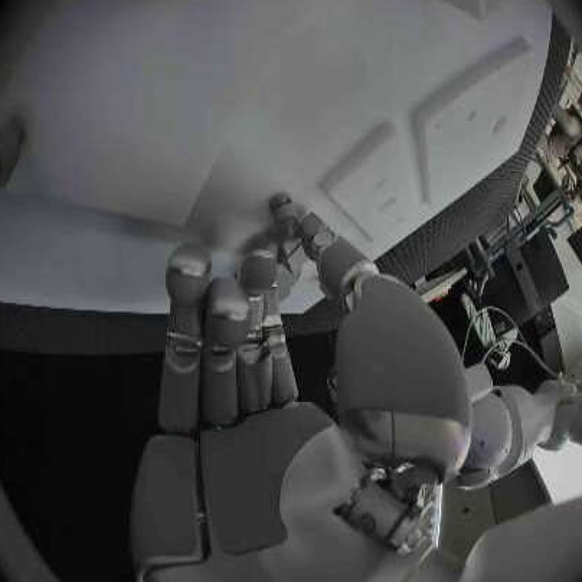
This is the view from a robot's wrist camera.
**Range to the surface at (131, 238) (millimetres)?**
roughly 87 millimetres

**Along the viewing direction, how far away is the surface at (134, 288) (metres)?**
roughly 0.120 metres

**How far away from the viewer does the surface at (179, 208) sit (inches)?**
roughly 3.0 inches

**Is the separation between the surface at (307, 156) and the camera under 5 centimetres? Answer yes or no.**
no

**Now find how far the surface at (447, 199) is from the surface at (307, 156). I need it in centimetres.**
roughly 19.1 centimetres

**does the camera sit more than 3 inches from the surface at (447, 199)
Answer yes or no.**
yes

